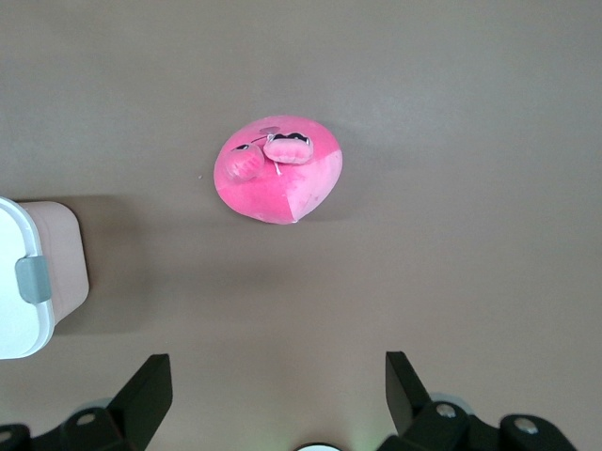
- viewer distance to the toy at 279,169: 45.2 centimeters
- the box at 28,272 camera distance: 49.0 centimeters
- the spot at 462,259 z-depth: 61.6 centimeters
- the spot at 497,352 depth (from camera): 64.5 centimeters
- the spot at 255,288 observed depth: 64.3 centimeters
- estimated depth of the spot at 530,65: 55.4 centimeters
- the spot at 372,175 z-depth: 59.7 centimeters
